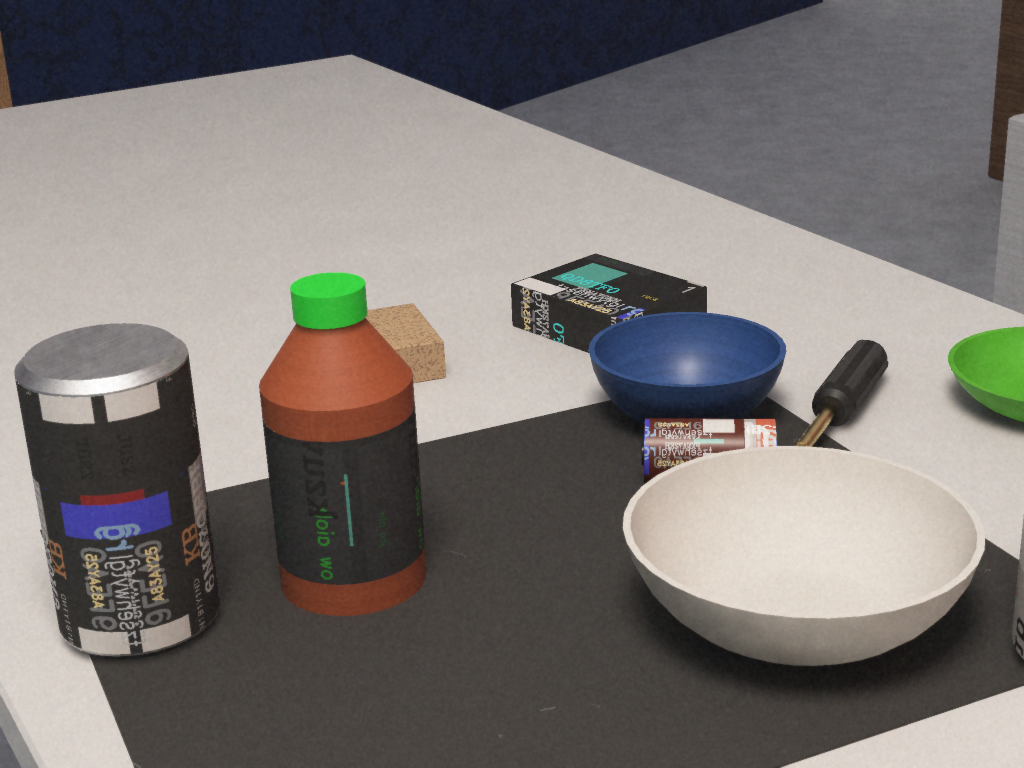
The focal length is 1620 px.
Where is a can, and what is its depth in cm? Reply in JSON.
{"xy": [120, 488], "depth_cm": 61.4}
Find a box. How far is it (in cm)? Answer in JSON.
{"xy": [597, 298], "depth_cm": 92.7}
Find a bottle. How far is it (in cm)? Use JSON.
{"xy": [342, 456], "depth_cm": 64.2}
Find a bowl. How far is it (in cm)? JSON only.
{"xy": [687, 361], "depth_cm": 86.7}
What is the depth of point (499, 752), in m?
0.58
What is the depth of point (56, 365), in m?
0.61
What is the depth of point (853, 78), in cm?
449.3
